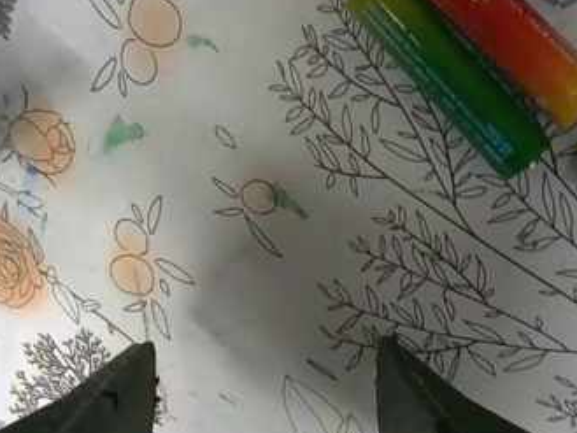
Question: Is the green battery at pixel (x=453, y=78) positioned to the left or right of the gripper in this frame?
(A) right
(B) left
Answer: A

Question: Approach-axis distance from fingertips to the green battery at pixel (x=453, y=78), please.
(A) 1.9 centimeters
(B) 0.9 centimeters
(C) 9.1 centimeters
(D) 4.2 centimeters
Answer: A

